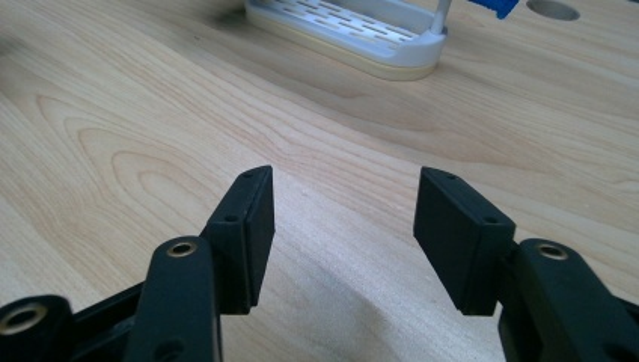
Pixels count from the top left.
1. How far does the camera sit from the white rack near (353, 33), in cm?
23.8 centimeters
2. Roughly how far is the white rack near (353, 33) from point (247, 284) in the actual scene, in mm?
212 millimeters
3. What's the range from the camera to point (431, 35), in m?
0.216 meters
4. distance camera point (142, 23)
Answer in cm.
25.8 centimeters
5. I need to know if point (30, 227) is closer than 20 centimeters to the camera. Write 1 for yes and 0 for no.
1
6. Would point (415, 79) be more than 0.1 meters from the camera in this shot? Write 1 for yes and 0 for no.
1
